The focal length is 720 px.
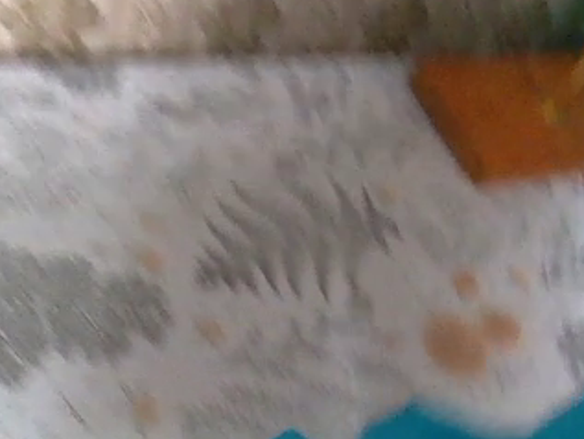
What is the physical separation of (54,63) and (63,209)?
133 mm

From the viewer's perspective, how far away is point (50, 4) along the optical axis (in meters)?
0.49

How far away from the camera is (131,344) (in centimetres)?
37.6

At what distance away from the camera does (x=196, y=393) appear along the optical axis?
0.37 meters

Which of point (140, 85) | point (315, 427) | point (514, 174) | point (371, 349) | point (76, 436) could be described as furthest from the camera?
point (514, 174)

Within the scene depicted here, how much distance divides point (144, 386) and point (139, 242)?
0.10 m

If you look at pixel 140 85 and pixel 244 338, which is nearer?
pixel 244 338

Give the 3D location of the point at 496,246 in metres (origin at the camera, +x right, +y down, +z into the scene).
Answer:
(0.145, 0.020, 0.518)

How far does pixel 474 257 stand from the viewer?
50.2 centimetres

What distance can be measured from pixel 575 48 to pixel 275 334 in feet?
1.65

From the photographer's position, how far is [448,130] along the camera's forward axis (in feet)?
1.89

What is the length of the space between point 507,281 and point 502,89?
19.0 cm

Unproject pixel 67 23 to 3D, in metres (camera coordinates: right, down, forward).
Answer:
(-0.155, -0.134, 0.503)

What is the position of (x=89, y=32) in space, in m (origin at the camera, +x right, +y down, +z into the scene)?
(-0.143, -0.131, 0.514)

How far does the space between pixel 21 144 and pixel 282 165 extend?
17.3cm

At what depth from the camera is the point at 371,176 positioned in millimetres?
526

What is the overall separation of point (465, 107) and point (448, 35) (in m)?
0.11

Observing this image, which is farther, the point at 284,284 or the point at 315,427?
the point at 284,284

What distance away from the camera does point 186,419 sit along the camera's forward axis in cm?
35.7

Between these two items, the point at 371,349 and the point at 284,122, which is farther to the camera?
the point at 284,122

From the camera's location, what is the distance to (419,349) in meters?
0.43

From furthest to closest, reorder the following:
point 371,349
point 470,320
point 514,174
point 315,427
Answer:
point 514,174, point 470,320, point 371,349, point 315,427

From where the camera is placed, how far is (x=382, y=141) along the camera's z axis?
55.6 centimetres
